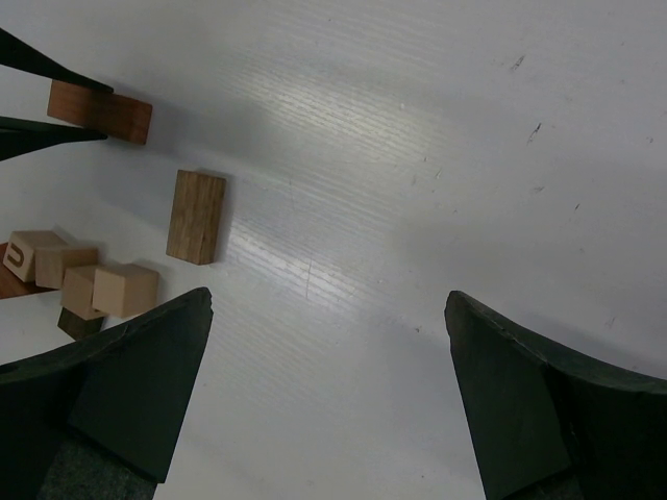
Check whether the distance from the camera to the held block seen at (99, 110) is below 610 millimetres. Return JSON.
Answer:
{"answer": true}
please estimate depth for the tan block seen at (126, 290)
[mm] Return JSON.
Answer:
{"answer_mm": 277}
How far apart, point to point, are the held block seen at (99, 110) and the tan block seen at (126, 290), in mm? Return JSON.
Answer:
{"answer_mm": 130}
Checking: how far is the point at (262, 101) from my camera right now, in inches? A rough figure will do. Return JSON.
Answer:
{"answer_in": 10}
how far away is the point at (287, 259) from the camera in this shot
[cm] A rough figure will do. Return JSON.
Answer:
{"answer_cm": 26}
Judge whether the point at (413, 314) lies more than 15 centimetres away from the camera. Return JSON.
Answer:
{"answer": true}
